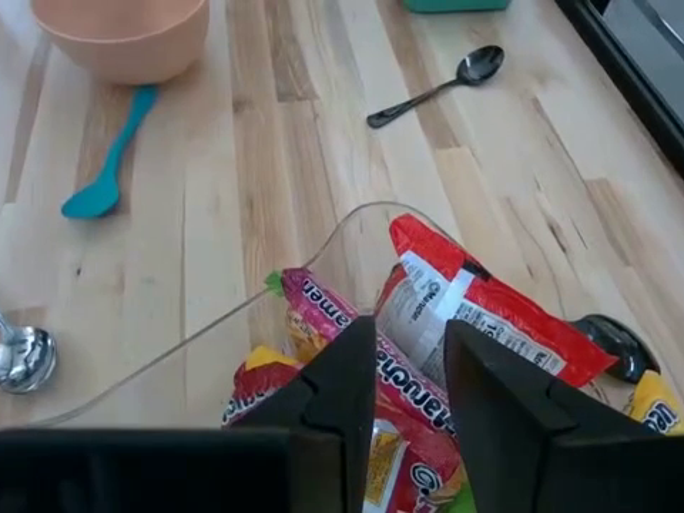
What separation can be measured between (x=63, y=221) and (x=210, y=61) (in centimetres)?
22.2

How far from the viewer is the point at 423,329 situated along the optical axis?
22.3 cm

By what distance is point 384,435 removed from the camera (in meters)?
0.19

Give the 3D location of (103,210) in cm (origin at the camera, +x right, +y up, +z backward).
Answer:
(-18.8, 3.7, -37.6)

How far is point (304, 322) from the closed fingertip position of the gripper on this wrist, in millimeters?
117

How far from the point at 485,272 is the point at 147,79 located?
377 millimetres

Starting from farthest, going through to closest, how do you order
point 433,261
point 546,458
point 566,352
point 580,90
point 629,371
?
1. point 580,90
2. point 629,371
3. point 433,261
4. point 566,352
5. point 546,458

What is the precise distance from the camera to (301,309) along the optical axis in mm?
221

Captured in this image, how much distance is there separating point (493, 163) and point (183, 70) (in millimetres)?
307

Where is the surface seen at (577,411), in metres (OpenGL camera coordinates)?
(0.032, -0.021, -0.061)

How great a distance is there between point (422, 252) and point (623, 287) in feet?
0.72

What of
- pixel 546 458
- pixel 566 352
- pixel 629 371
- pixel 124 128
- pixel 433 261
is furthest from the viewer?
pixel 124 128

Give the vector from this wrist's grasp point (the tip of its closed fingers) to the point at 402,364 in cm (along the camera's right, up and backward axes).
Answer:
(1.0, -2.9, -9.5)

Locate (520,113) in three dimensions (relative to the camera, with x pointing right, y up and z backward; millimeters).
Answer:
(180, 144, -453)

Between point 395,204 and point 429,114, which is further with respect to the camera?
point 429,114

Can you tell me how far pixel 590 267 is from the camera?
0.36 meters

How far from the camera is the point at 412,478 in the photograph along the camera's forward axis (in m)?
0.19

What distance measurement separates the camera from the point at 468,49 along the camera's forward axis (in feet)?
1.66

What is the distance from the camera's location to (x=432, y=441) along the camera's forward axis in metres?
0.19

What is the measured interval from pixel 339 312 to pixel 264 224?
180 millimetres

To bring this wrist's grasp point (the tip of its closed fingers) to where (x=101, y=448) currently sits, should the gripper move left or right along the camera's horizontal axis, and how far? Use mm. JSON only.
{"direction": "left", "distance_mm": 35}

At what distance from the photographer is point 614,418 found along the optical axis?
0.06m

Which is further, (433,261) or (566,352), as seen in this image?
(433,261)

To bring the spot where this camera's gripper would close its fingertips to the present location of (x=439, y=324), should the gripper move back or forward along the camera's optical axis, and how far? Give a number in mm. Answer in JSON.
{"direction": "forward", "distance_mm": 105}

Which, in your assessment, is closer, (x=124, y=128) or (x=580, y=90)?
(x=124, y=128)

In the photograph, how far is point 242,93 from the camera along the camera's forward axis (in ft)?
1.52

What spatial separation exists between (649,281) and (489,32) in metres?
0.34
